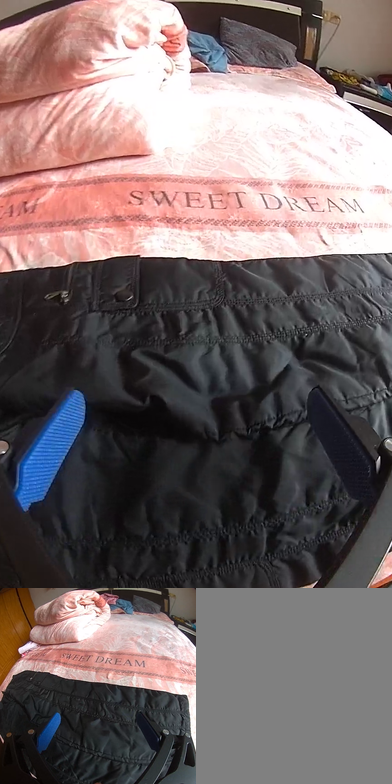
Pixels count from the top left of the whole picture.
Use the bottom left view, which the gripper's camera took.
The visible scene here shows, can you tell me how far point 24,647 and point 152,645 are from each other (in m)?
1.066

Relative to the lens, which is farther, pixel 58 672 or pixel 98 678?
pixel 58 672

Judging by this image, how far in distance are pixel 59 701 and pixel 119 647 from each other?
34.9 centimetres

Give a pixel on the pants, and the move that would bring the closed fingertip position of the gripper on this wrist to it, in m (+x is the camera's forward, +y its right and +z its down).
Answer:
(105, 716), offset (0.086, 0.016, 0.035)

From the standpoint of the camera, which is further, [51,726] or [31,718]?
[31,718]

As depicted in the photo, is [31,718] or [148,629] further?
[148,629]

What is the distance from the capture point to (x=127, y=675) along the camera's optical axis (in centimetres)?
29.8

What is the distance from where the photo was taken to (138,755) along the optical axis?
14.3cm

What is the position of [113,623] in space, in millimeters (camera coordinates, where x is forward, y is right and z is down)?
(641, 128, -526)

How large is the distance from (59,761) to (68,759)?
0.100ft

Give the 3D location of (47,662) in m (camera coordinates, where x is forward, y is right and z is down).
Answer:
(0.445, -0.280, -0.128)

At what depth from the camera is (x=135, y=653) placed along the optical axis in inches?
14.12

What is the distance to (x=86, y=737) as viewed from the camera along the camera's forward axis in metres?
0.187

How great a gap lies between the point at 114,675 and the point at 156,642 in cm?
35.2

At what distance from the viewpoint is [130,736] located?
0.174 meters

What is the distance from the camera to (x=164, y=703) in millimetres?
199

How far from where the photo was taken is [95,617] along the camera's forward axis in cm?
60.1

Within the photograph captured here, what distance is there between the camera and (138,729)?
18.1cm
